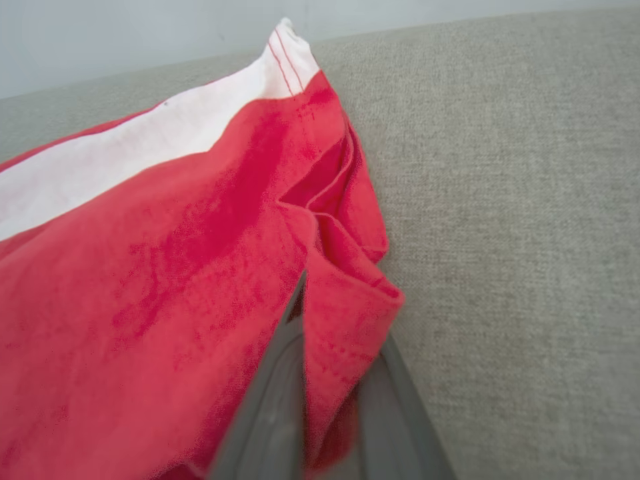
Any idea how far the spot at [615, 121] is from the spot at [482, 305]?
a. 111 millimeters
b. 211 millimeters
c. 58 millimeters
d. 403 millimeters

a

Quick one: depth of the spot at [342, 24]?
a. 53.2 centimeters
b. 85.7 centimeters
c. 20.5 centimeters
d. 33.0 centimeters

d

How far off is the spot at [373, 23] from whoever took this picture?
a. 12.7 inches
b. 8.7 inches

a

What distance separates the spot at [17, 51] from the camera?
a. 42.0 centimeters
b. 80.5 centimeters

a

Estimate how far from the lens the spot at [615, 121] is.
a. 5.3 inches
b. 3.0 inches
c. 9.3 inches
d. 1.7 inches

a

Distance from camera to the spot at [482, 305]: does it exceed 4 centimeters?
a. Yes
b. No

a

